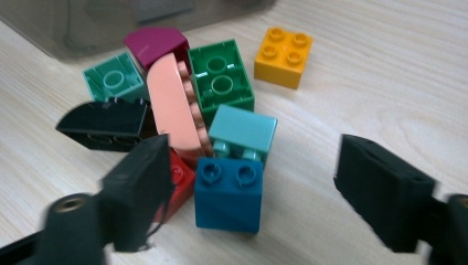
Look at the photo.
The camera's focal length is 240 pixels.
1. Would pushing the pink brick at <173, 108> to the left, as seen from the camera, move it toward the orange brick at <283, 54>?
No
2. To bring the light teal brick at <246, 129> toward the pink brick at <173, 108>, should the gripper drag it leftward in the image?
Yes
